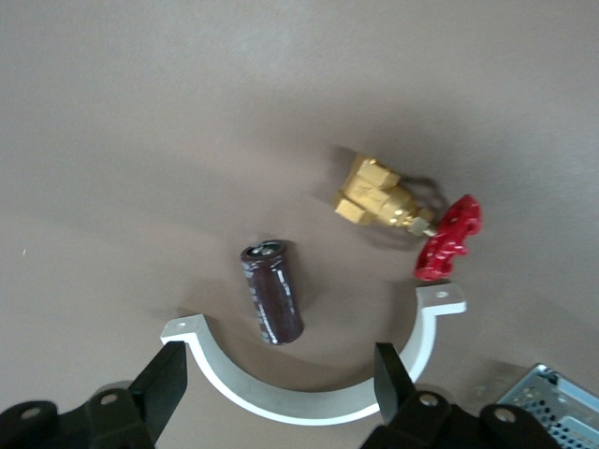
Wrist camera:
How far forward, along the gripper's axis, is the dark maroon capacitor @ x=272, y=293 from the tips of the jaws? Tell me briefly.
Around 5.8 centimeters to go.

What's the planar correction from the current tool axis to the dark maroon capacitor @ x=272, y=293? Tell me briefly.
Just 0.8 centimeters to the left and 1.8 centimeters up.

